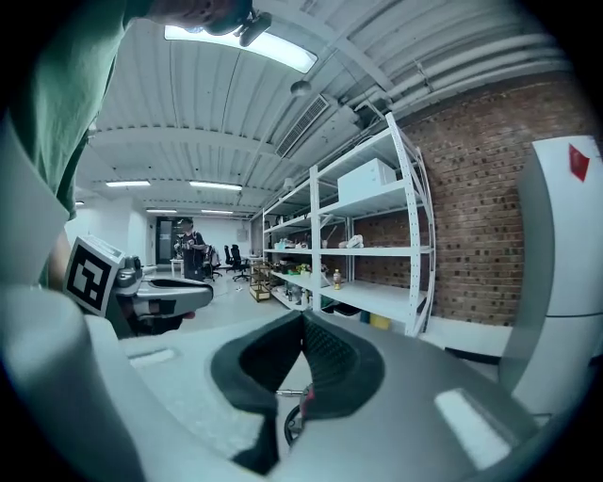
* **point <213, 313>-to-point <320, 167> depth gap:** 0.5 meters
* **point <305, 164> camera distance:** 2.4 meters
* **point <410, 258> depth (from camera):** 1.2 meters
* **depth of point <206, 187>:** 3.6 meters
* **point <243, 220> distance from viewpoint:** 6.1 meters
* **straight-line distance point <320, 167> to point <206, 187>:** 3.4 meters
* **estimated 3D distance, point <410, 258> to point <213, 313>:** 2.8 meters
* **point <359, 297> distance from lens:** 1.1 meters
